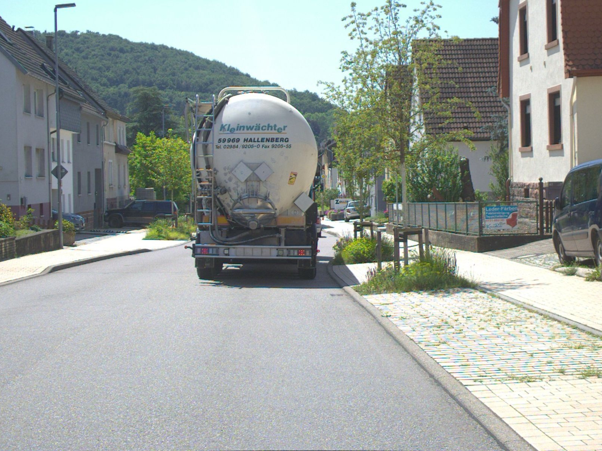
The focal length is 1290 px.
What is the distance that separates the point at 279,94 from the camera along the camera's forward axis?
81.6 ft

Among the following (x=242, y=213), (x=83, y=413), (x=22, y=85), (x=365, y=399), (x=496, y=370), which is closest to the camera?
(x=83, y=413)

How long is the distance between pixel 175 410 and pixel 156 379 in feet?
5.63

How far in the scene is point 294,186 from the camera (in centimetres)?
2472

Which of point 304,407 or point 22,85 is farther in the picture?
point 22,85

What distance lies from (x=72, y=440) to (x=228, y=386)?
252cm

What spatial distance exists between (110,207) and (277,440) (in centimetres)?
7263

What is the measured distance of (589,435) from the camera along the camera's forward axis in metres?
8.17

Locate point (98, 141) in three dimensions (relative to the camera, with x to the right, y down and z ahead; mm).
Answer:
(-11459, -4705, 72785)

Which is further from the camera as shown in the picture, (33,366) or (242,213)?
(242,213)

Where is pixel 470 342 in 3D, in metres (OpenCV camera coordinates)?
(1.79, 1.23, 13.59)

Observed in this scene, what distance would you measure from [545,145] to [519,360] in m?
27.1

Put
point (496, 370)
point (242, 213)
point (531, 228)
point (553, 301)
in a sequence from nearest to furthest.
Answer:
point (496, 370) → point (553, 301) → point (242, 213) → point (531, 228)

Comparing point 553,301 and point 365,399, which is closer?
point 365,399

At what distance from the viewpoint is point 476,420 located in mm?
9007

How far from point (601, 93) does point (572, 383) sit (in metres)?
23.7

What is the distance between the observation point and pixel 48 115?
57.4 meters

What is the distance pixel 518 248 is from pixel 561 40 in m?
7.02

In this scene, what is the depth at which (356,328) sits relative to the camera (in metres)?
15.7

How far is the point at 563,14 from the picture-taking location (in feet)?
118

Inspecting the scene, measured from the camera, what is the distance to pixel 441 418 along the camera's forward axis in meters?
9.13

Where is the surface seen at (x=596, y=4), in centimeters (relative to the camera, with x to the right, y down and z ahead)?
(753, -561, 3289)

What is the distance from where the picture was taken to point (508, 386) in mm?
10394
